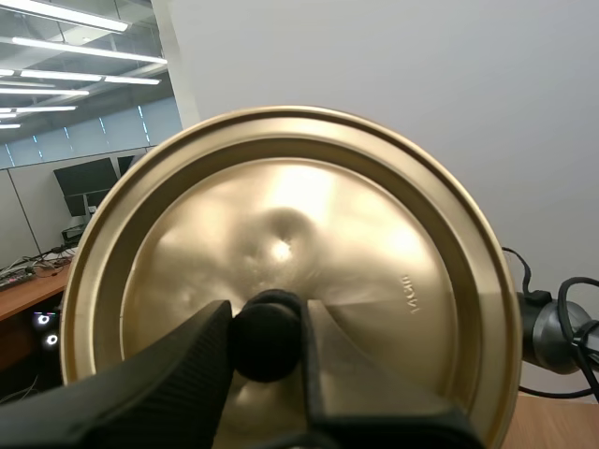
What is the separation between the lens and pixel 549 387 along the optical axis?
2.019 feet

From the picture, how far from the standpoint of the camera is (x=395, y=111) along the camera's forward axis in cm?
56.1

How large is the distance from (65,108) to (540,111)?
4624 millimetres

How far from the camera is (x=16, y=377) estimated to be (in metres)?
1.70

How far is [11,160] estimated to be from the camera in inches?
148.32

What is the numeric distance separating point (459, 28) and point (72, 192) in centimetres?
290.1

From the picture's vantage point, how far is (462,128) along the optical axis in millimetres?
534

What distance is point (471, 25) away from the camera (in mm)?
493

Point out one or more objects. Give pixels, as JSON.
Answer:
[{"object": "round gold-coloured lid", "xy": [289, 214]}]

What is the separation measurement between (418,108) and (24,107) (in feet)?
15.12

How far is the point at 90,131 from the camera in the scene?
3994 mm

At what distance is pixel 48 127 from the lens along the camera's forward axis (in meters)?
3.88

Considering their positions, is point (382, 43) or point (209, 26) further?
point (209, 26)

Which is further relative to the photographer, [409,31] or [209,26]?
[209,26]

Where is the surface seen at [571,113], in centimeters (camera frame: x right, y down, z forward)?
(35.4, -14.7, 48.0)

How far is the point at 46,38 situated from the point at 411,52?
4494mm

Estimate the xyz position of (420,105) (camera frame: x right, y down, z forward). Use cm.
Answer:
(17.2, -17.8, 54.5)

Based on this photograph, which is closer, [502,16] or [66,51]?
[502,16]
